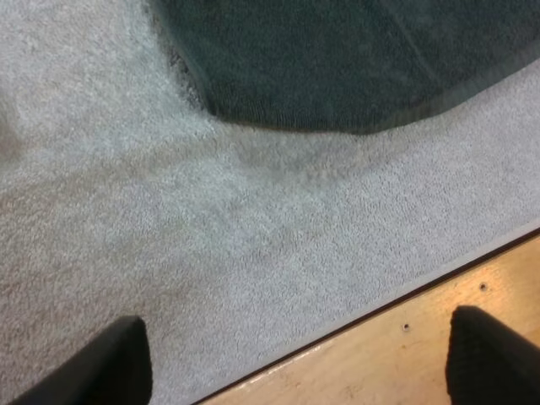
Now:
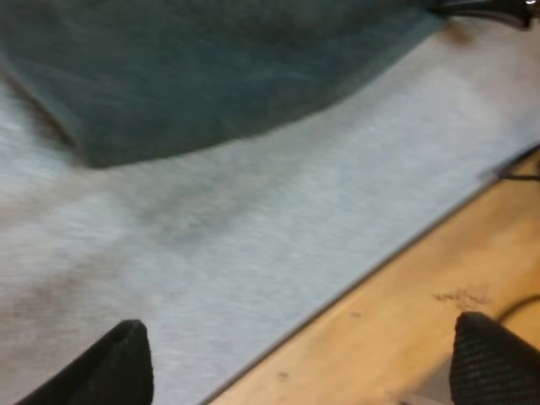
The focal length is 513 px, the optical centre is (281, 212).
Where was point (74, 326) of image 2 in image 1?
[233, 245]
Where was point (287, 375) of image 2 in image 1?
[407, 325]
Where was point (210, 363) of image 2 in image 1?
[337, 298]
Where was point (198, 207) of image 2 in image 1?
[338, 163]
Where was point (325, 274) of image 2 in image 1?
[451, 240]
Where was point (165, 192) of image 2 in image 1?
[312, 147]
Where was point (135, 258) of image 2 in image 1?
[283, 198]
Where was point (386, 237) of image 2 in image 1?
[518, 214]
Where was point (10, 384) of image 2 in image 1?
[182, 280]
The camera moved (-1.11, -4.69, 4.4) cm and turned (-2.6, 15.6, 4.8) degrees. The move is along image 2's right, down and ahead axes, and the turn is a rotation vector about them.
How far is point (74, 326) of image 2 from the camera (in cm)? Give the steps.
Same point in image 1: (233, 245)
Lens distortion: small
With the camera's turn undone = (233, 245) rotated by (2.6, -15.6, -4.8) degrees = (87, 233)
Parallax in y = 233 - 326 = -93 px
Pixels from centre = 233 - 212 = 21 px
Depth = (focal length * move down - pixels from centre * move ahead) / parallax = (513 * (-4.69) - 21 * 4.4) / (-93) = (-2405.97 - 92.4) / (-93) = -2498.37 / (-93) = 26.9 cm
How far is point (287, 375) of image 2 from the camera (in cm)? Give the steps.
Same point in image 1: (407, 325)
Lens distortion: small
With the camera's turn undone = (407, 325) rotated by (2.6, -15.6, -4.8) degrees = (272, 293)
Parallax in y = 293 - 375 = -82 px
Pixels from centre = 293 - 212 = 81 px
Depth = (focal length * move down - pixels from centre * move ahead) / parallax = (513 * (-4.69) - 81 * 4.4) / (-82) = (-2405.97 - 356.4) / (-82) = -2762.37 / (-82) = 33.7 cm
